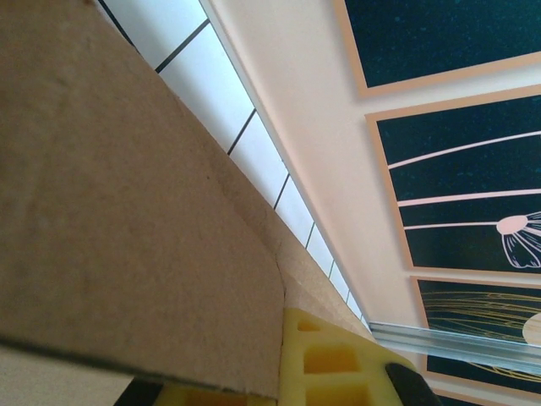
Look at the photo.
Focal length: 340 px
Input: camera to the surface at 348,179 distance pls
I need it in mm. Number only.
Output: 464
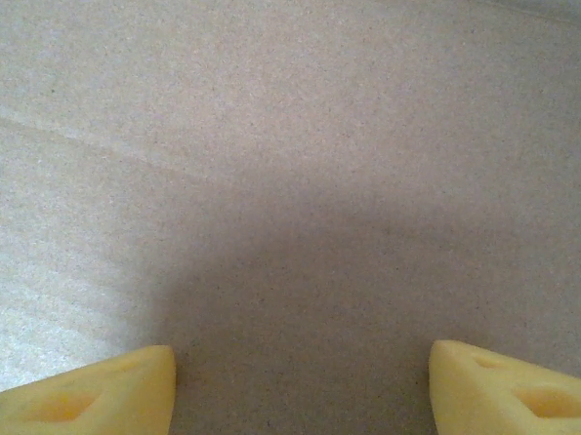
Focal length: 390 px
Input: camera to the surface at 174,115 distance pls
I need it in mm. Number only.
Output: 107
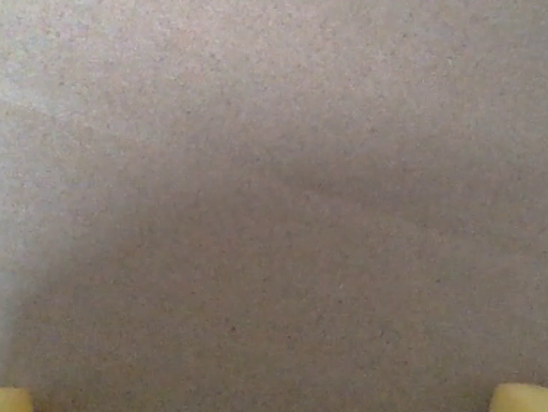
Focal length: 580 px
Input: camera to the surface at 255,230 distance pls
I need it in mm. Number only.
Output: 97
